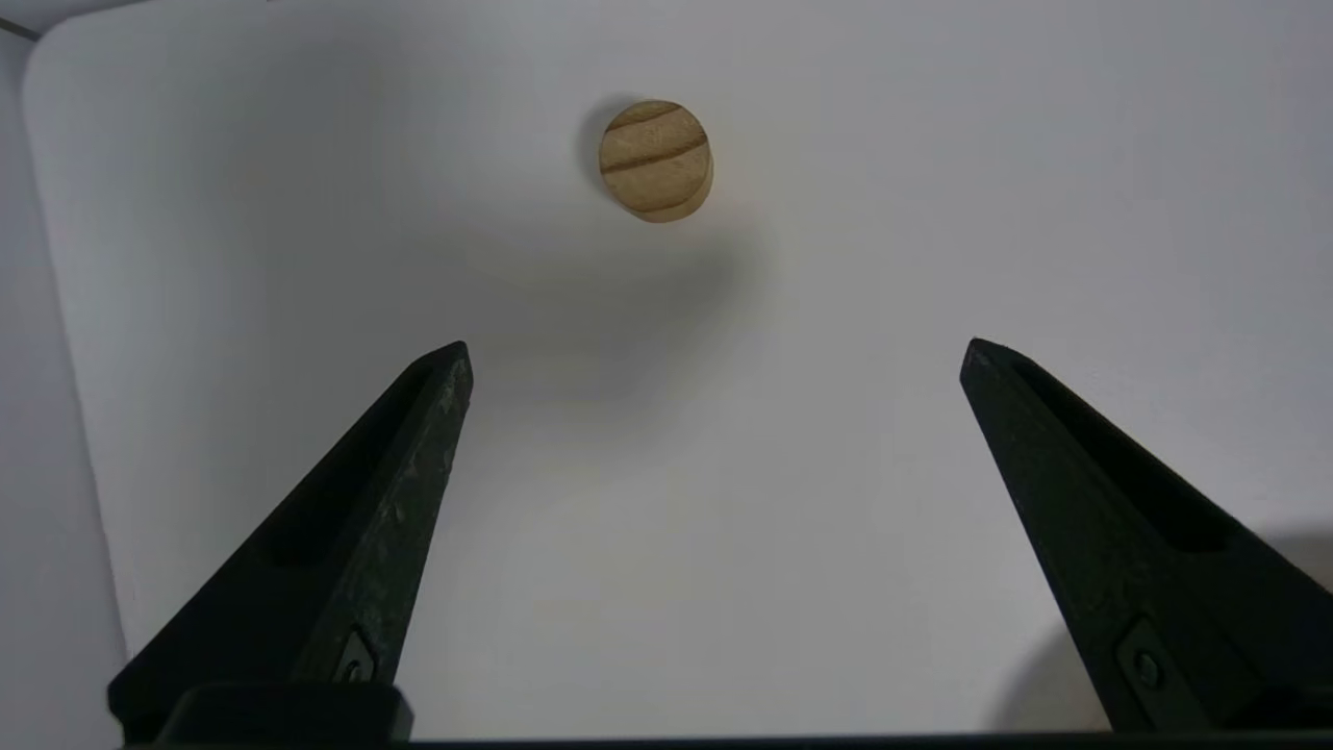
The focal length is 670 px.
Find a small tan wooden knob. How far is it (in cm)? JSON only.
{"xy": [654, 154], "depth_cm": 19.2}
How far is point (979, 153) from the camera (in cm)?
19.9
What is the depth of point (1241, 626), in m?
0.065
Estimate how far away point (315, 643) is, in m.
0.065
